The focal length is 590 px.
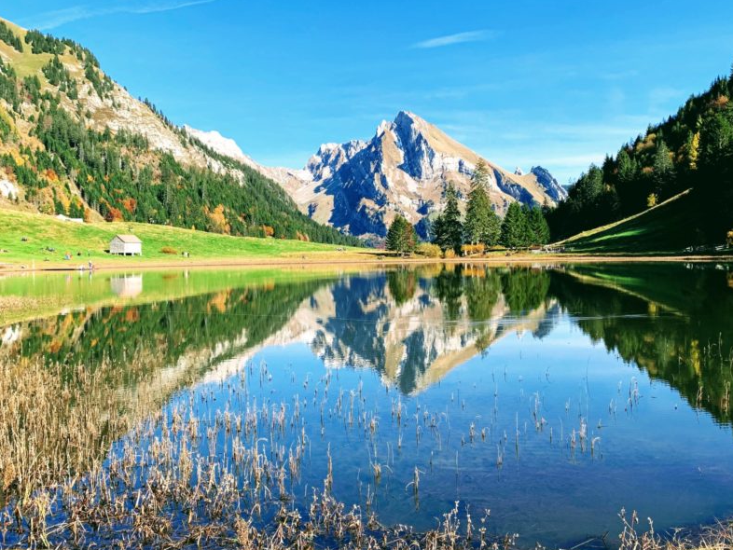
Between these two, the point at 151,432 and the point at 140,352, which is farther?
the point at 140,352

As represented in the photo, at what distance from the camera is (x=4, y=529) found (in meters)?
12.9

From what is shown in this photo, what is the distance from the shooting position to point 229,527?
509 inches

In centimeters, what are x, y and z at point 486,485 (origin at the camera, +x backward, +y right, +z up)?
(-1490, 307, -537)

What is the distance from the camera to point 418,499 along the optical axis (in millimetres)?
14209

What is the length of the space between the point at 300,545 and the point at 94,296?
62.5 metres

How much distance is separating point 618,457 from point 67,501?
14362mm

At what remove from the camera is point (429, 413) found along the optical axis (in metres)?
22.0

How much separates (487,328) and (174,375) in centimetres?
2205

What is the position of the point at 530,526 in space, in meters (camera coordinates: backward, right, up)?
(-12.42, 3.50, -5.38)

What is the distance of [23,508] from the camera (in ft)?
45.4

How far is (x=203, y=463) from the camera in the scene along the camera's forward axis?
17022 mm

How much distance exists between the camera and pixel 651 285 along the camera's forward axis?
67.7 metres

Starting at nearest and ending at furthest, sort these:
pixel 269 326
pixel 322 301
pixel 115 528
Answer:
pixel 115 528, pixel 269 326, pixel 322 301

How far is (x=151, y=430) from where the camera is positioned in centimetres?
1959

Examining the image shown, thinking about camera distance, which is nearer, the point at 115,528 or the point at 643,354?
the point at 115,528

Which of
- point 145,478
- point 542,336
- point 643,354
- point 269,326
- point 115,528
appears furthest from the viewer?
point 269,326

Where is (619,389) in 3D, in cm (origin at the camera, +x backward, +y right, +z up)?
(-2433, 1068, -483)

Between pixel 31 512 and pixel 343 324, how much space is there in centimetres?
3360

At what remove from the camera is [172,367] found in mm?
30865

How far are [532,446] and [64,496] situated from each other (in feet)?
41.5

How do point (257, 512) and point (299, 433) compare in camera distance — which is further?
point (299, 433)

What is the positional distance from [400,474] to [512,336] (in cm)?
2449
